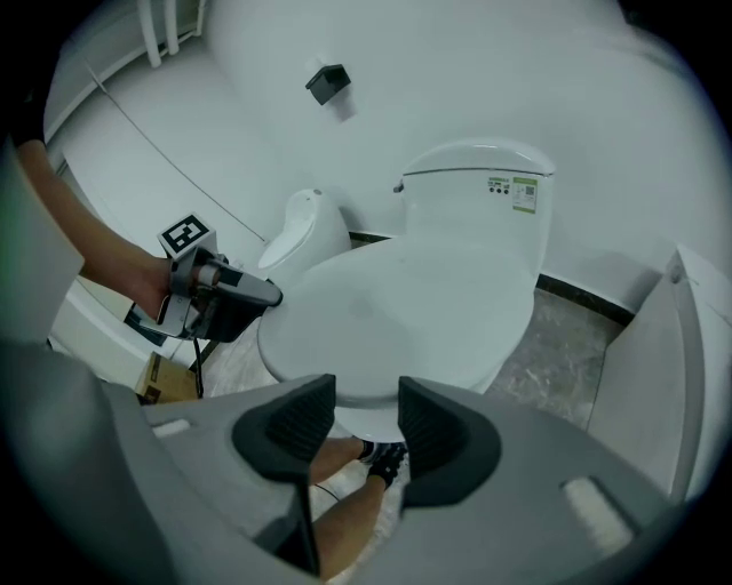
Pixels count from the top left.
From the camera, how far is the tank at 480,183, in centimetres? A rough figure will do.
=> 31
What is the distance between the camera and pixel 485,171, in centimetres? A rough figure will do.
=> 29
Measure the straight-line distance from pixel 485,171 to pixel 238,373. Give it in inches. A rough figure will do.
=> 68
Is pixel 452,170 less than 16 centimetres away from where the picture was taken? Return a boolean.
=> false
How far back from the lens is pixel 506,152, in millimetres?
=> 231
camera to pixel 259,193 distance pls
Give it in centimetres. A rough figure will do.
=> 131
